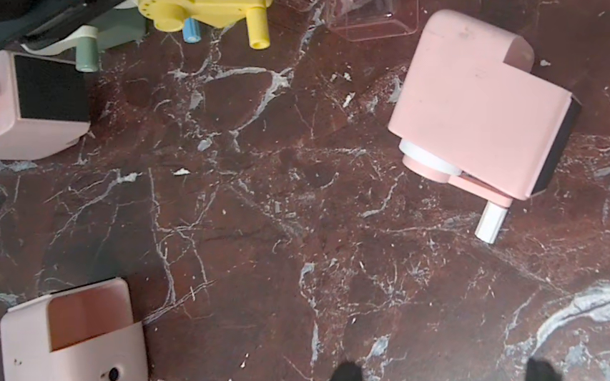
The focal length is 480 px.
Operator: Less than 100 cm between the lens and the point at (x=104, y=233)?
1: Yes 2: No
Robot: 1: Yes
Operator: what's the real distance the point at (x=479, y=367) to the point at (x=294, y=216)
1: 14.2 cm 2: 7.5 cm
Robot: 1: 14.2 cm
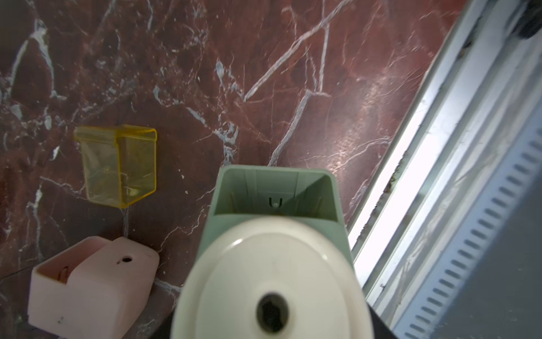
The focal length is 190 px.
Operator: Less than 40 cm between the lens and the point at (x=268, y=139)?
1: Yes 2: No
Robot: 1: Yes
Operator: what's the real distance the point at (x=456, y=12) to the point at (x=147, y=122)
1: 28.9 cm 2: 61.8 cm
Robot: 1: 28.9 cm
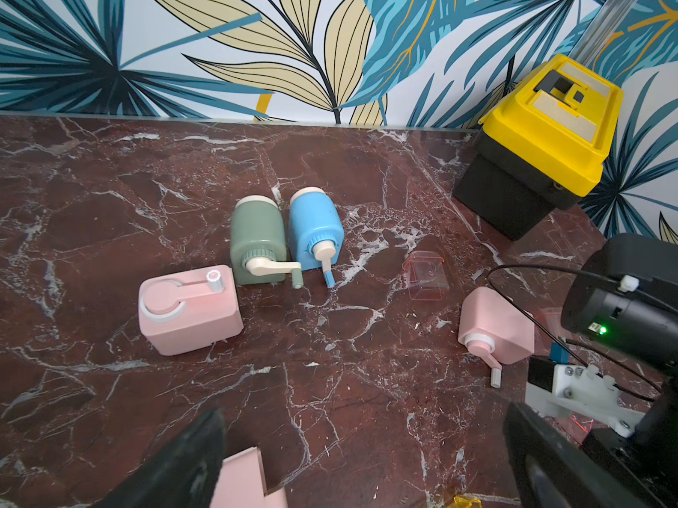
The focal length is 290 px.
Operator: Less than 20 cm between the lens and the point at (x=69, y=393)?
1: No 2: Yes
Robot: 1: No
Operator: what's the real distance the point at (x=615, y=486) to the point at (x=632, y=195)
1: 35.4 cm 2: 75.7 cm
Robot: 2: 75.7 cm
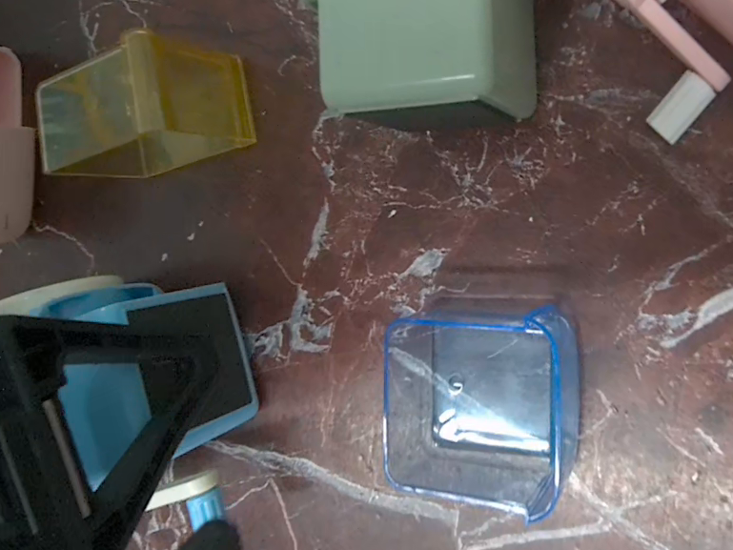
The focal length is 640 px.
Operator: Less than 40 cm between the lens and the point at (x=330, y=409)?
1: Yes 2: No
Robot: 1: Yes
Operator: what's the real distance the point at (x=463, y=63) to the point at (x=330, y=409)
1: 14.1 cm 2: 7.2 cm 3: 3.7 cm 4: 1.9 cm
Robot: 1: 14.1 cm
